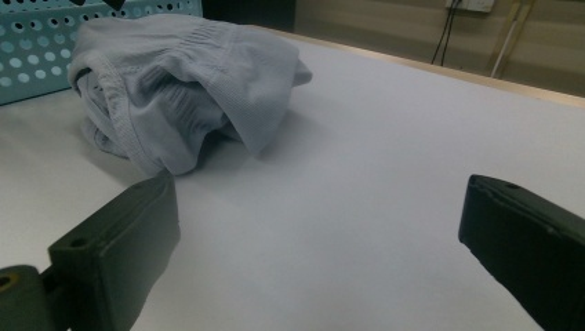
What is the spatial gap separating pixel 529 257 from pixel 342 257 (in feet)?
0.345

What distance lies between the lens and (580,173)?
22.8cm

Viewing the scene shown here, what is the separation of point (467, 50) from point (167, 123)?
57.14 inches

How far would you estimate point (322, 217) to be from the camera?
191mm

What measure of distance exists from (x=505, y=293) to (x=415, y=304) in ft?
0.155

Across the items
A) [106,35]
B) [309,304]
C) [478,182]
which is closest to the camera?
[478,182]

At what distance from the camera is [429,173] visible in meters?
0.227

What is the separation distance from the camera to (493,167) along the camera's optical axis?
0.762 ft

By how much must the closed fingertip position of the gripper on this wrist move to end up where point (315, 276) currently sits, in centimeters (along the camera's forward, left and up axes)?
(4.5, -0.3, -5.2)

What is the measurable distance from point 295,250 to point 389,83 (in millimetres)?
270

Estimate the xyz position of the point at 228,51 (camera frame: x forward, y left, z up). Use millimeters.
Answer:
(223, 47, 85)

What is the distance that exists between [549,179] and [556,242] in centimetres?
20.7

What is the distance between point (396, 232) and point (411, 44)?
1.450 m

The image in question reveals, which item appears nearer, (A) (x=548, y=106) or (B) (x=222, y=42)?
(B) (x=222, y=42)

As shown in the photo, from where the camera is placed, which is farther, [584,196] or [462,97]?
[462,97]

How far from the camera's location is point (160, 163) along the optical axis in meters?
0.208

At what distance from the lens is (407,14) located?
134.6cm

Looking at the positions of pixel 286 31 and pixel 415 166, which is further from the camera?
pixel 286 31

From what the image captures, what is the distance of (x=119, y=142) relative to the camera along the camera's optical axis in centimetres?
21.5

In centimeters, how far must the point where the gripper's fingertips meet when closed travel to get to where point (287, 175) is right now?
11.1

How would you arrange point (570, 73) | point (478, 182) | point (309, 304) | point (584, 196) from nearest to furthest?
point (478, 182)
point (309, 304)
point (584, 196)
point (570, 73)

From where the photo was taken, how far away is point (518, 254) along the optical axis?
0.073 m

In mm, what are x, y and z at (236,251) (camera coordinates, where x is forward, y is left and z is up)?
(170, 31, -49)

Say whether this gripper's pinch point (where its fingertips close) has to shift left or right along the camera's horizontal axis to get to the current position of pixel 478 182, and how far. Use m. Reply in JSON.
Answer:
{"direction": "right", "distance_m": 0.045}

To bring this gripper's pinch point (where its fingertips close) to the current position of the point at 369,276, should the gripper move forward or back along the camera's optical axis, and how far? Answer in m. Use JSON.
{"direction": "forward", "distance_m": 0.045}

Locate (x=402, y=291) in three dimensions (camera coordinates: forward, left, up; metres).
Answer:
(0.151, -0.056, -0.064)

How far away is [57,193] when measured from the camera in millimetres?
207
